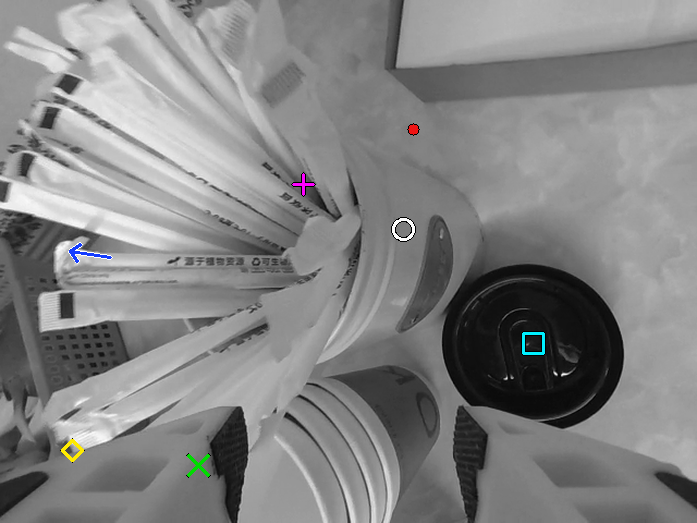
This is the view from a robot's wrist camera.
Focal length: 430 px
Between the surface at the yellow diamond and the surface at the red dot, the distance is 37.7 cm.
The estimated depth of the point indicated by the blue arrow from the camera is 16.8 cm.
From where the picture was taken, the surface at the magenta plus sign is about 18.6 cm away.
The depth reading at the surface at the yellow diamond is 35.4 cm.
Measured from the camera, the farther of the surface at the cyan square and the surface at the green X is the surface at the cyan square.
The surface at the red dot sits 30.0 cm from the camera.
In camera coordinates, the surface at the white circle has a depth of 16.7 cm.
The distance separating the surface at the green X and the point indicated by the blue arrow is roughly 13.7 cm.
